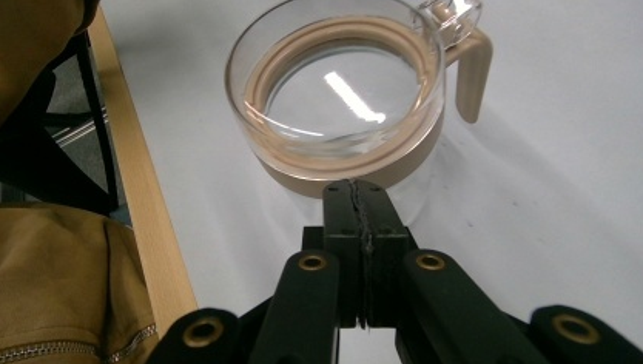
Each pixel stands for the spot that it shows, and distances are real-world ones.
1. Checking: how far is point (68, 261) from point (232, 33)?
Approx. 21.6cm.
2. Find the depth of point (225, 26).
Approx. 29.8cm.
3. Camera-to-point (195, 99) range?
Approx. 26.8cm.
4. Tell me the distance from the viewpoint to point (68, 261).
Approx. 22.0cm.
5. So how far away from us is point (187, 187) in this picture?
Approx. 23.3cm.
